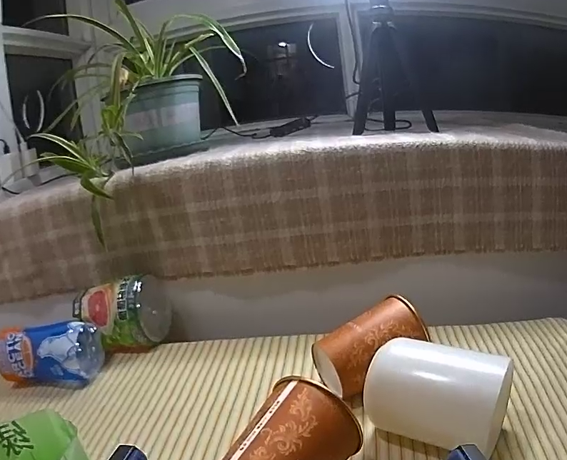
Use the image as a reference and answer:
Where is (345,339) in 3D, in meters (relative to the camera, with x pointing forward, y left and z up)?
(0.337, -0.049, -0.086)

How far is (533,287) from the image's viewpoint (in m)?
0.465

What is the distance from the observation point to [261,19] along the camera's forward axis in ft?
3.659

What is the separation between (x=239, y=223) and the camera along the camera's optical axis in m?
0.475

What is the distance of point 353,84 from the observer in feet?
3.747

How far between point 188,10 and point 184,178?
2.833ft

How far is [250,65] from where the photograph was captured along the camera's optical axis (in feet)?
3.914

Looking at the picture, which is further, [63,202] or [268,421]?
[63,202]

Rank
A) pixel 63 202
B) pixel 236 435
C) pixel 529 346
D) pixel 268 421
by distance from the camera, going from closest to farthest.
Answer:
pixel 268 421 < pixel 236 435 < pixel 529 346 < pixel 63 202

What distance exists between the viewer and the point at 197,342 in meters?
0.469

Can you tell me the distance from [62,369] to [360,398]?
29.8cm

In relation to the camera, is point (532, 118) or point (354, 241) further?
point (532, 118)

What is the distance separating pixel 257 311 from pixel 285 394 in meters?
0.247

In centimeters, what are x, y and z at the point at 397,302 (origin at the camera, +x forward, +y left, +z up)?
(35.9, -9.6, -5.9)

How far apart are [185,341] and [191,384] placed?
126 millimetres

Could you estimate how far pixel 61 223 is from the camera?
496mm

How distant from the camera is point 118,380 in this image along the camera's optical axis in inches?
16.29

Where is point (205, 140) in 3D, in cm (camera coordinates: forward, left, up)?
(61.8, 11.1, 13.1)

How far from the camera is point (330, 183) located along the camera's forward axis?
1.498ft

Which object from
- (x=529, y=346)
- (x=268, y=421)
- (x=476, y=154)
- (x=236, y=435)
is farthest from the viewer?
(x=476, y=154)

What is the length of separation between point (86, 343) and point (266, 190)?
24.7 cm

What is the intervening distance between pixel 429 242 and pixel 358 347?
187mm

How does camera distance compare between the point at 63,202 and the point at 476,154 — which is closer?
the point at 476,154
